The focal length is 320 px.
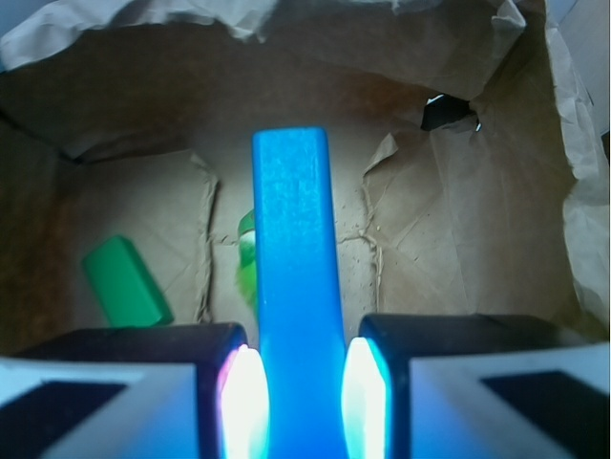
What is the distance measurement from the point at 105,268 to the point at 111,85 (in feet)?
0.386

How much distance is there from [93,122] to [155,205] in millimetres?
70

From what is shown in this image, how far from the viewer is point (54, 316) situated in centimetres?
20.7

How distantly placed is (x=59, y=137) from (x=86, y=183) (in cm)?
4.0

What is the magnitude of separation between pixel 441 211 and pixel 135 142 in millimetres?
234

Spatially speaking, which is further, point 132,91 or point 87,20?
point 132,91

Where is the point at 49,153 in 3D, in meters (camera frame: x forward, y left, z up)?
(0.211, 0.171, 0.056)

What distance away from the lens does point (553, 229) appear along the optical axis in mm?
156

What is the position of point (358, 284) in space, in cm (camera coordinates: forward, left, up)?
(21.5, -4.7, -3.5)

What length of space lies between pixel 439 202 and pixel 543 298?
88 millimetres

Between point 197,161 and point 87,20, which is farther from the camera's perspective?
point 197,161

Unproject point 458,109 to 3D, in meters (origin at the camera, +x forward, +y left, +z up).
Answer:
(0.210, -0.116, 0.085)

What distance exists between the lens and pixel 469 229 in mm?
209

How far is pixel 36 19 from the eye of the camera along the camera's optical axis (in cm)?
12.1

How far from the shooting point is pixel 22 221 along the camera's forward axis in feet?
0.651

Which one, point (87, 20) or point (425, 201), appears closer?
point (87, 20)

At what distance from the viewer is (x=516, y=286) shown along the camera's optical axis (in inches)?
7.15

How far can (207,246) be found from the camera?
8.72 inches

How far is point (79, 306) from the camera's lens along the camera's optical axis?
0.210 metres

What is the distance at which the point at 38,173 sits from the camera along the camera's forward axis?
20.5 centimetres

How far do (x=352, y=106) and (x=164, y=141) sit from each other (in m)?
0.146
